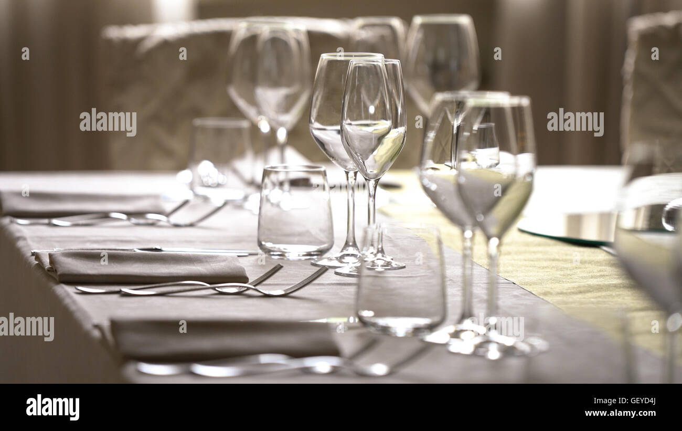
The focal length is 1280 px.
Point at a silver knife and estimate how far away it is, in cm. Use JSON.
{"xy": [156, 248], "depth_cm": 136.9}
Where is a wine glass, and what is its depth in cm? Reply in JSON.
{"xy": [494, 194], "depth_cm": 104.0}
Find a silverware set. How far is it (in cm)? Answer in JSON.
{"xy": [276, 365], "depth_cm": 99.0}
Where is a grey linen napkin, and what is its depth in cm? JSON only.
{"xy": [220, 338], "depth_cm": 102.5}
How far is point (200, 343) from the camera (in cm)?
101.2
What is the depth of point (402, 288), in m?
1.060
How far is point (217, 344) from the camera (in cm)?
101.3
